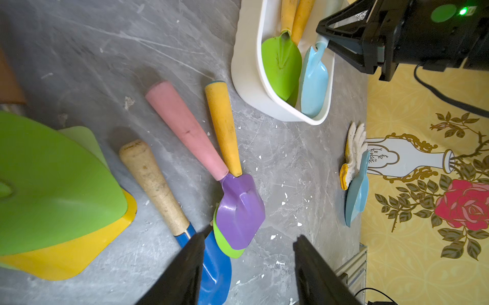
The camera is separated from the light blue shovel located at (313,79) by 25.4 cm.
Horizontally, the green shovel located at (280,66) is offset from the gripper to the right.
The lateral shift required before the jaws line up with the purple shovel located at (242,211) is 0.3 cm to the left.
Lining the jaws up with the light blue shovel located at (313,79) requires a translation of 10.3 cm to the right and 5.9 cm up.
